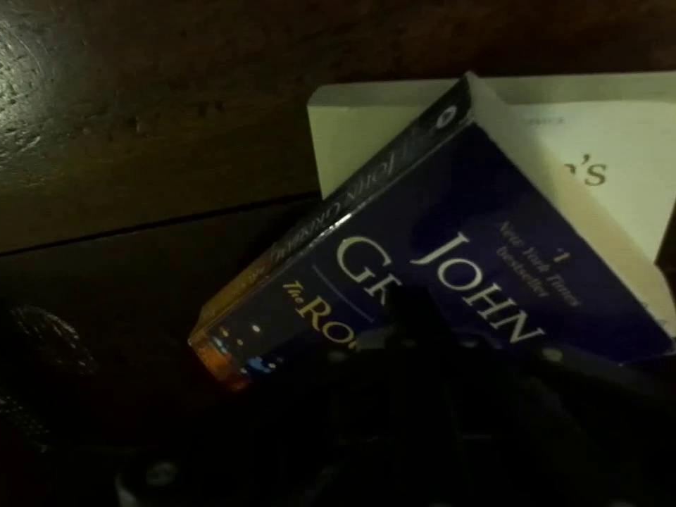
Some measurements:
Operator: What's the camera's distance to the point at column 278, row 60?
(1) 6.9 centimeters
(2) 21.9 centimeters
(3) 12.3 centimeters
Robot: (2)
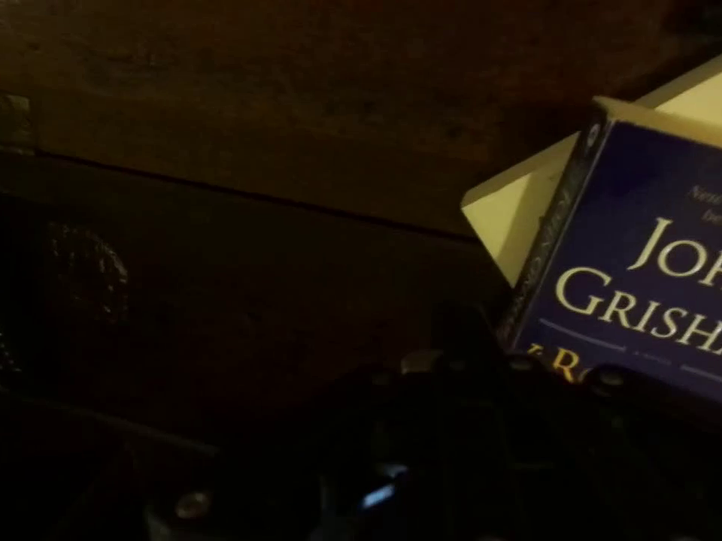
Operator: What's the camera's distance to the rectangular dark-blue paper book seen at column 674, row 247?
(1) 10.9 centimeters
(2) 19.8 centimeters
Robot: (2)
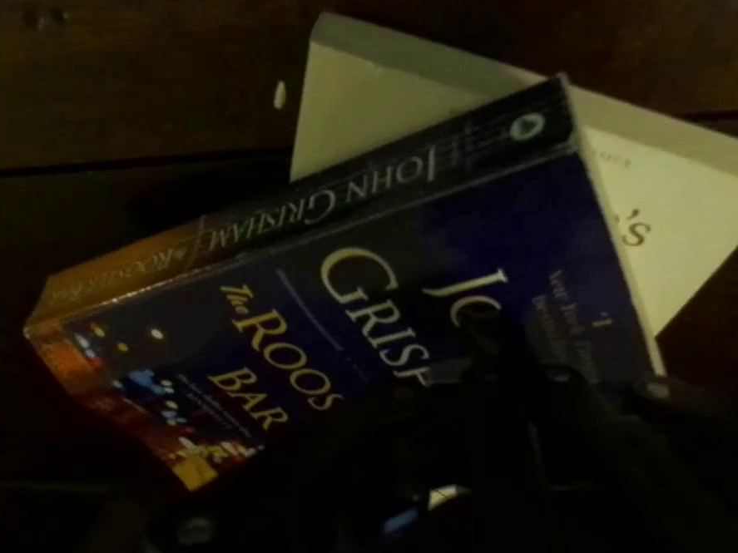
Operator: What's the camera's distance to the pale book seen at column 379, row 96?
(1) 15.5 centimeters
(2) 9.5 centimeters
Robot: (1)
